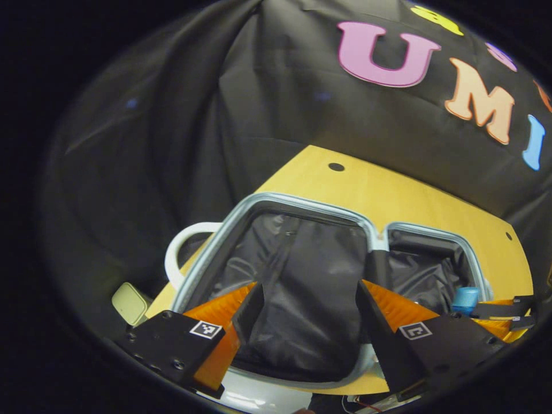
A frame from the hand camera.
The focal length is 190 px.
Which would the camera see as farther away: the open suitcase at (289,287) or the wooden table at (404,195)?
the wooden table

Give me the depth of point (315,102). In centimeters, please.
54.4 cm

How much distance separates the camera from point (398,228) in centimeters?
26.3 cm

Camera-wise, point (259,140) or point (448,116), which is closer?
point (448,116)

Work out whether point (310,144) or point (363,277) is the more distant one.
point (310,144)

Camera distance of point (410,283) in centimeters?
23.3 cm

What distance is there between the open suitcase at (289,287) and the wooden table at (404,195) in centimeters?
48.1 cm

